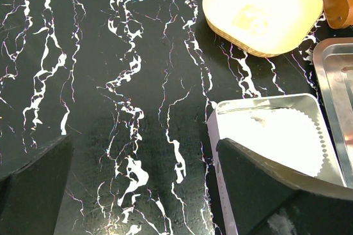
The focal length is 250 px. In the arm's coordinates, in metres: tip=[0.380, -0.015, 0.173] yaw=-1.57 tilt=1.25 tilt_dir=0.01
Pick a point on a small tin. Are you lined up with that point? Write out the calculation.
Small tin: at (219, 110)
Where the gripper would land, going straight down: (151, 177)
Gap right in the image: about 0.078 m
Gap up in the image: about 0.072 m
Image right, in the arm's axes = (cos(yaw), sin(yaw)) = (cos(-1.57), sin(-1.57)) = (0.001, -1.000)
Image up, in the arm's axes = (-sin(yaw), cos(yaw)) = (1.000, 0.001)
Move = gap right * image right + gap up * image up = 0.078 * (0.001, -1.000) + 0.072 * (1.000, 0.001) = (0.072, -0.078) m
Goal = tip + move = (0.380, -0.015) + (0.072, -0.078) = (0.452, -0.093) m
Length of the move = sqrt(0.072^2 + (-0.078)^2) = 0.106 m
Lined up (within 0.02 m)? 0.106 >= 0.02, so no
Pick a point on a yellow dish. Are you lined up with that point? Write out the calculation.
Yellow dish: at (261, 4)
Where the gripper would land, going straight down: (151, 177)
Gap right in the image: about 0.162 m
Gap up in the image: about 0.253 m
Image right, in the arm's axes = (cos(yaw), sin(yaw)) = (cos(-1.57), sin(-1.57)) = (0.001, -1.000)
Image up, in the arm's axes = (-sin(yaw), cos(yaw)) = (1.000, 0.001)
Move = gap right * image right + gap up * image up = 0.162 * (0.001, -1.000) + 0.253 * (1.000, 0.001) = (0.253, -0.162) m
Goal = tip + move = (0.380, -0.015) + (0.253, -0.162) = (0.633, -0.177) m
Length of the move = sqrt(0.253^2 + (-0.162)^2) = 0.300 m
Lined up (within 0.02 m)? 0.300 >= 0.02, so no
